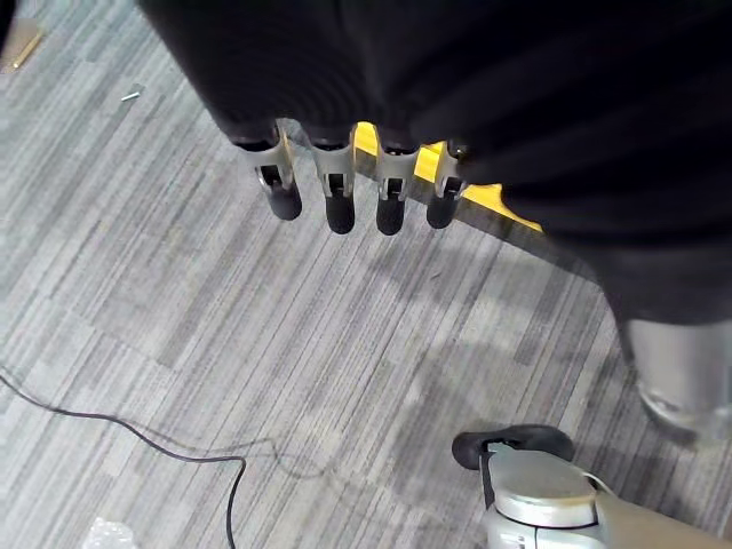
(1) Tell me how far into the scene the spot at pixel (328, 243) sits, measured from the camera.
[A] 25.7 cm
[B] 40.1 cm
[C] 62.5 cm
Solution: C
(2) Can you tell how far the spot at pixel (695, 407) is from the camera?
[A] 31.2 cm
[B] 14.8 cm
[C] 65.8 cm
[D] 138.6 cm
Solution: B
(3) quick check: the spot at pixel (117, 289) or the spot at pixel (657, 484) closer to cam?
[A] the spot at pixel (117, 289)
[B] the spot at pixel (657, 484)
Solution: B
